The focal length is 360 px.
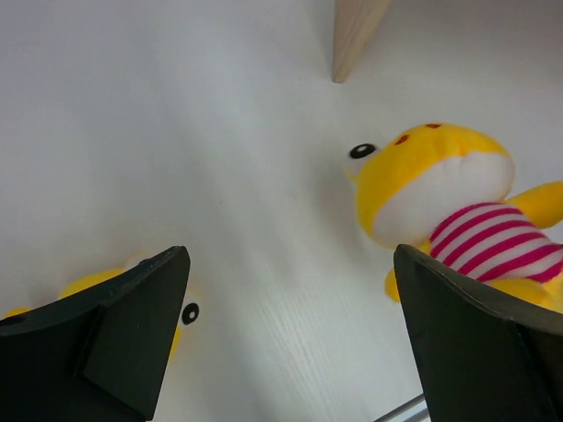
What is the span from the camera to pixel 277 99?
0.444m

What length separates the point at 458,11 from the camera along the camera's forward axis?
48.5 centimetres

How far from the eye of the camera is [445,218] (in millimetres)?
244

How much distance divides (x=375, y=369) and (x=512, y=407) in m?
0.378

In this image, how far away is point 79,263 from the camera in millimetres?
397

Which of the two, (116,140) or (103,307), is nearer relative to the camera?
(103,307)

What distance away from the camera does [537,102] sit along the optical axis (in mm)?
480

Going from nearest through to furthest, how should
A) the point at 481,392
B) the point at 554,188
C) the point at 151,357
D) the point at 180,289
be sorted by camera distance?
the point at 481,392
the point at 151,357
the point at 180,289
the point at 554,188

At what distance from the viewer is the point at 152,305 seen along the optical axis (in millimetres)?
114

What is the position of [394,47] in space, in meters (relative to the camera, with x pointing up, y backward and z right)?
(0.216, -0.469, 0.150)

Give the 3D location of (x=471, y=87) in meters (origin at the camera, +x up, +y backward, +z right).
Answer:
(0.165, -0.472, 0.254)

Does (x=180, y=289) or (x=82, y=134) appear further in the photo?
(x=82, y=134)

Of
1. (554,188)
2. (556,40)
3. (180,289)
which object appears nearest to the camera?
(180,289)

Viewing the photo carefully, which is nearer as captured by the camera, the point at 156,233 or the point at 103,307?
the point at 103,307

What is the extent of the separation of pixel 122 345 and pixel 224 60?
414 millimetres

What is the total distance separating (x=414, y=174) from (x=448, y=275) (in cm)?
15.5

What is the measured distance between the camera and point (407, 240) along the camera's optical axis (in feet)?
0.838

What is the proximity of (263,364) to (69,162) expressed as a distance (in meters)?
0.316

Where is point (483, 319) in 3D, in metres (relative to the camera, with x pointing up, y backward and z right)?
(-0.024, -0.079, 0.045)

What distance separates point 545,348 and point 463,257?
174mm

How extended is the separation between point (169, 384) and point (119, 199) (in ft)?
0.695

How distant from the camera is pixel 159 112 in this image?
42.7cm

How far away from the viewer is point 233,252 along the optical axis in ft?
1.363
